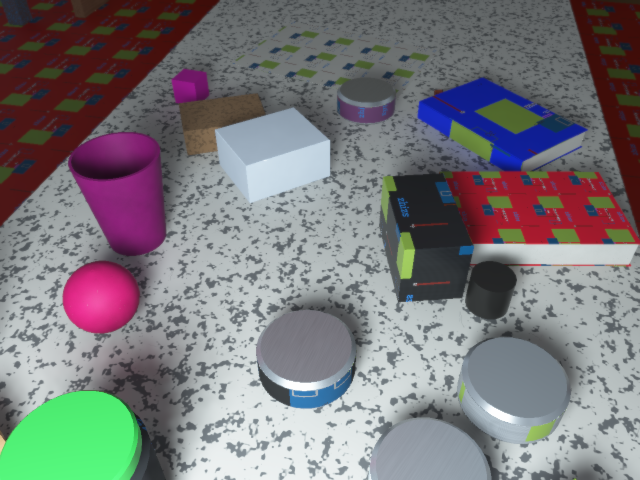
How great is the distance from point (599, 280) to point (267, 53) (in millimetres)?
670

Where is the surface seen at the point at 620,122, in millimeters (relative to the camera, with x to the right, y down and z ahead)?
(1076, -421, 2068)

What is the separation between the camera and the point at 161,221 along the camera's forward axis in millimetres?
618

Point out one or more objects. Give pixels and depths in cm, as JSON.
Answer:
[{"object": "ball", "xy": [101, 297], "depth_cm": 50.0}, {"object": "book", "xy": [542, 218], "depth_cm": 61.5}]

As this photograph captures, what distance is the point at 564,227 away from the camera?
60.4 centimetres

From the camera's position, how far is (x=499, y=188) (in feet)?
2.150

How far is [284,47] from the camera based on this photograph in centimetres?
102.4

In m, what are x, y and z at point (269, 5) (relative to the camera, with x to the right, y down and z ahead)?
(-0.103, -0.479, 1.180)

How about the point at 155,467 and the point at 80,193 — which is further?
the point at 80,193

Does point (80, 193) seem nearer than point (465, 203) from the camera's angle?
No

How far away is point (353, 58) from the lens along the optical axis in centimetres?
98.8

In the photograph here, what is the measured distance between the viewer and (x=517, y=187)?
25.85 inches

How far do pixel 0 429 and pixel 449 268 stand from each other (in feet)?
1.339

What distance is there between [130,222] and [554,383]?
1.376 feet

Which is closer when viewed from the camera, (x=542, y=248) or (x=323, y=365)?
(x=323, y=365)

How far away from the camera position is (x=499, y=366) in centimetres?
46.9

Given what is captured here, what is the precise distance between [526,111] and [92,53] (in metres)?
2.260

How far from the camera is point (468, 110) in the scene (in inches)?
31.42
